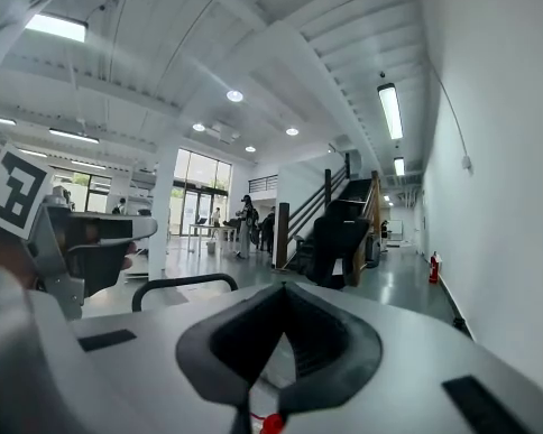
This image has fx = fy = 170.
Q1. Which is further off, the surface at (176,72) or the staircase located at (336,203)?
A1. the surface at (176,72)

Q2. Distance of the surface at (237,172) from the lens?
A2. 627 centimetres

